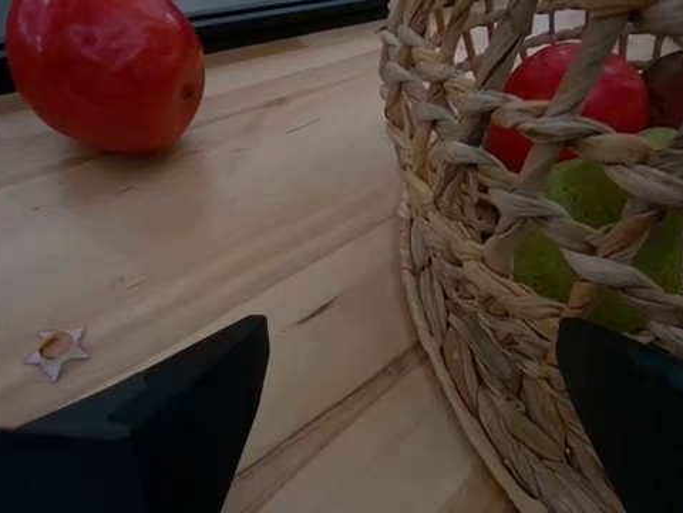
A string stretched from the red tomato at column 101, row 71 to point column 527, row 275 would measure 19.9 centimetres.
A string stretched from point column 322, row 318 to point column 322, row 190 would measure 8.7 centimetres.
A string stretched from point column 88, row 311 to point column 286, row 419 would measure 9.5 centimetres.
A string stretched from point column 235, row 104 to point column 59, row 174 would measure 11.4 centimetres.
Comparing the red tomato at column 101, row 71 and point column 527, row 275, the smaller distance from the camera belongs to point column 527, row 275.
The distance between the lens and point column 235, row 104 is 31.1 centimetres.
